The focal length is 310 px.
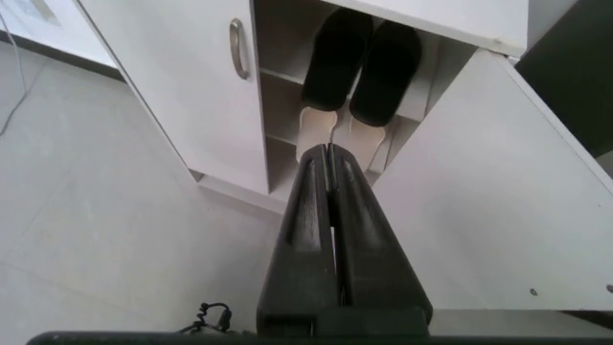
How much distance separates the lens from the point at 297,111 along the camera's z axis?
2.498 feet

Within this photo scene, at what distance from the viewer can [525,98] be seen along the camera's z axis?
289 mm

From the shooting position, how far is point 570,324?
88.5cm

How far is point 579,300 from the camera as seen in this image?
0.320m

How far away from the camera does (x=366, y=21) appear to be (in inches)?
21.54

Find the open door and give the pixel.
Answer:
(479,200)

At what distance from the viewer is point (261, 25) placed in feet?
1.929

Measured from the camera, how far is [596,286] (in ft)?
0.974
